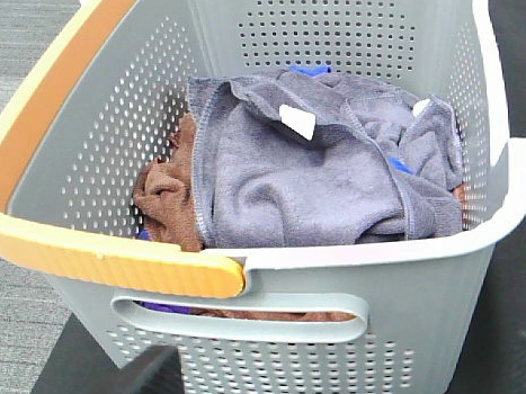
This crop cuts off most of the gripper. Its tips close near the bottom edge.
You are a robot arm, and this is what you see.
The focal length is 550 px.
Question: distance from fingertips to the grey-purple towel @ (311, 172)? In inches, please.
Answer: My estimate: 12.5 in.

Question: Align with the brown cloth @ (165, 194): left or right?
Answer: Left.

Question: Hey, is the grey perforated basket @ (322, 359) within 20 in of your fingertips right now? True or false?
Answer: True

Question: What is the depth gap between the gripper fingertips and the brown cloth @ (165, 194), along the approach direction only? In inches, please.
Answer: 11.5 in in the pointing direction.

